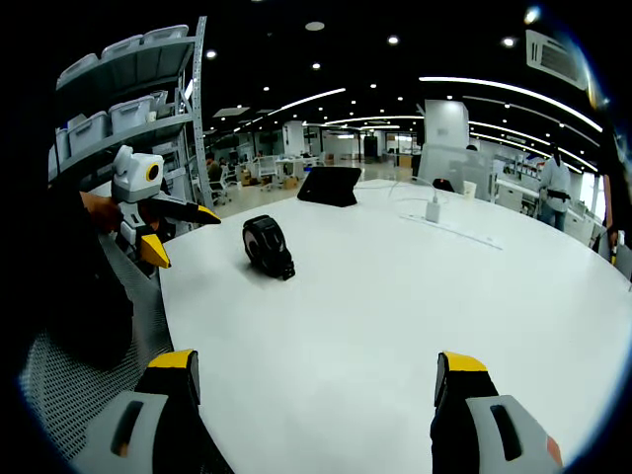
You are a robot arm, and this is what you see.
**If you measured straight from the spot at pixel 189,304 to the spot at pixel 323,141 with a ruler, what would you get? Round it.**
About 552 cm

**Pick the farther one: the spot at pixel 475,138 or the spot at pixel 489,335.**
The spot at pixel 475,138

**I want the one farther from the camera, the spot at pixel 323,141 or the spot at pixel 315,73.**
The spot at pixel 323,141

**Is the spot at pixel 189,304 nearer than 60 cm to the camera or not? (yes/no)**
Yes

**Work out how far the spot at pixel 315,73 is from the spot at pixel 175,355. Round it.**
About 449 cm

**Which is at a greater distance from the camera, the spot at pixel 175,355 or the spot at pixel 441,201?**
The spot at pixel 441,201

